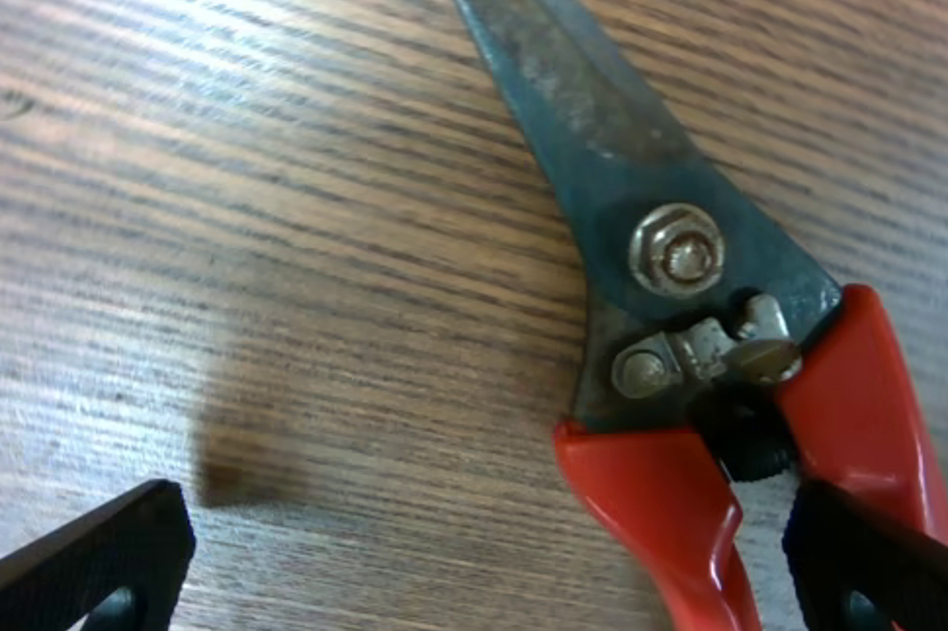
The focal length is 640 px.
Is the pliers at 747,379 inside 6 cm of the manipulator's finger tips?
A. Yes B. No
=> A
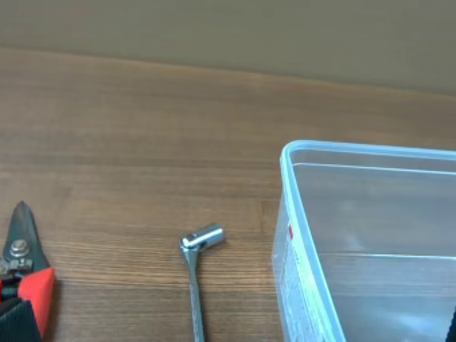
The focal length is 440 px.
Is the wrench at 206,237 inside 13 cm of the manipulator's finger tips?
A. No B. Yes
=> A
